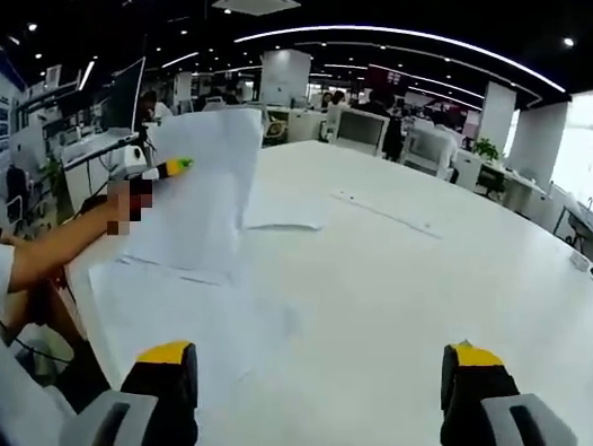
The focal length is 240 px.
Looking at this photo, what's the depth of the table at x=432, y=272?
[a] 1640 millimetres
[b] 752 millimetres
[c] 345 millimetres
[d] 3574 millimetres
c
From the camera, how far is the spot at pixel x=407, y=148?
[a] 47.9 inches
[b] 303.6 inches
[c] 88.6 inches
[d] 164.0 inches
c
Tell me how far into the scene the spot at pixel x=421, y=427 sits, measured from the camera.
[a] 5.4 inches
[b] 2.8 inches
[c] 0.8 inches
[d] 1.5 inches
a
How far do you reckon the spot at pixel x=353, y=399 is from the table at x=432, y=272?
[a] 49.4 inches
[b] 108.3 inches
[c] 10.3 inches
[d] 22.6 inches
c
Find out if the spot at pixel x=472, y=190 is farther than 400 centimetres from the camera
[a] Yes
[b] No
b
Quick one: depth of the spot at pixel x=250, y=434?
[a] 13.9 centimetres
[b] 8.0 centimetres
a
